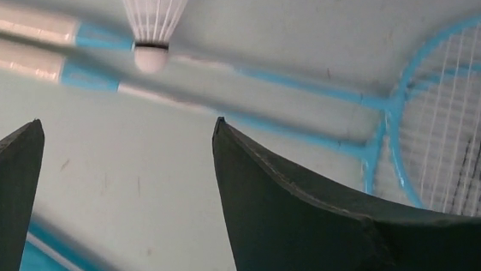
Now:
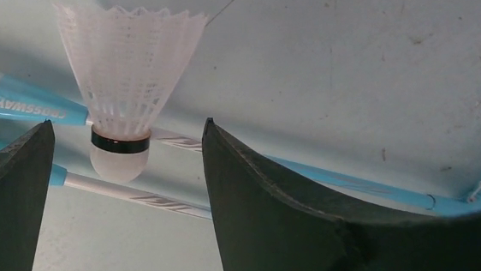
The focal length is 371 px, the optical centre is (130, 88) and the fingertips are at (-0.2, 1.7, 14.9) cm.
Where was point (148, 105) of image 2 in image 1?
[166, 17]
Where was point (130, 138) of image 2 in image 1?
[156, 42]
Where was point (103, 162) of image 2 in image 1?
[141, 52]
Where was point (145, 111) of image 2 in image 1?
[164, 21]
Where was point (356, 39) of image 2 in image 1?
out of view
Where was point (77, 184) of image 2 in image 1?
[126, 88]
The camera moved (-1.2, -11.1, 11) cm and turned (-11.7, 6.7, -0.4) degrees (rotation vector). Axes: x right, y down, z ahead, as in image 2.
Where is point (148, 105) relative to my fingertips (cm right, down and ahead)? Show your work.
Same point in image 1: (166, 17)
Lens distortion: small
Without the rotation = (166, 17) rotated by (11.7, -6.7, 0.4) degrees = (124, -65)
Parallax in y = -65 − 105 = -170 px
Pixels from centre = -65 − 88 = -153 px
Depth = (focal length × move down − pixels from centre × move ahead) / parallax = (371 × (-11.1) − (-153) × 11) / (-170) = (-4118.1 − (-1683)) / (-170) = -2435.1 / (-170) = 14.3 cm
Right of the camera = (x − centre x) × depth / focal length = (148 − 130) × 14.3 / 371 = 0.7 cm
Down from the camera = (y − centre y) × depth / focal length = (105 − 88) × 14.3 / 371 = 0.7 cm
From the fingertips = (right, down, depth) − fingertips = (0.7, 0.7, 14.3) − (-0.2, 1.7, 14.9) = (0.9, -1.0, -0.6) cm
Between the fingers? maybe
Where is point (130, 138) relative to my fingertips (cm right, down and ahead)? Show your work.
Same point in image 1: (156, 42)
Lens distortion: small
Without the rotation = (156, 42) rotated by (11.7, -6.7, 0.4) degrees = (113, -38)
Parallax in y = -38 − 138 = -176 px
Pixels from centre = -38 − 88 = -126 px
Depth = (focal length × move down − pixels from centre × move ahead) / parallax = (371 × (-11.1) − (-126) × 11) / (-176) = (-4118.1 − (-1386)) / (-176) = -2732.1 / (-176) = 15.5 cm
Right of the camera = (x − centre x) × depth / focal length = (130 − 130) × 15.5 / 371 = 0.0 cm
Down from the camera = (y − centre y) × depth / focal length = (138 − 88) × 15.5 / 371 = 2.1 cm
From the fingertips = (right, down, depth) − fingertips = (0.0, 2.1, 15.5) − (-0.2, 1.7, 14.9) = (0.2, 0.4, 0.6) cm
Between the fingers? yes
